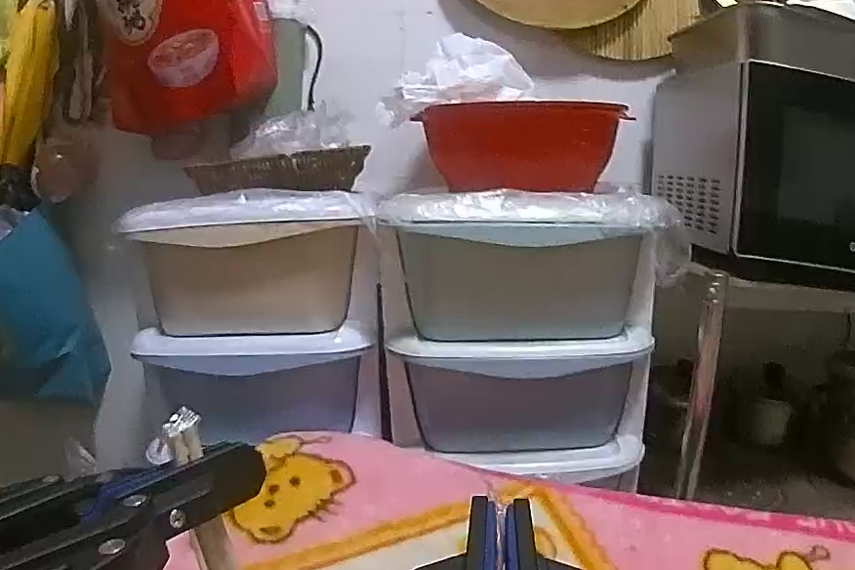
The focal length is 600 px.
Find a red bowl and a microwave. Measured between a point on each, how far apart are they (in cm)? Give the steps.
Red bowl: at (519, 144), depth ≈ 69.4 cm
Microwave: at (827, 179), depth ≈ 66.2 cm
Gap across the image ≈ 39.9 cm
Depth gap = 69.4 - 66.2 = 3.2 cm
Distance = √(gap across the image² + depth gap²) = √(39.9² + 3.2²) = 40.0 cm
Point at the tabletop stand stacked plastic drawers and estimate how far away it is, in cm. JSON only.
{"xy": [514, 354], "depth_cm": 72.4}
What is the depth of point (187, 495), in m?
0.152
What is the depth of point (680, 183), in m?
0.863
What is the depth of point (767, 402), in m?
1.005
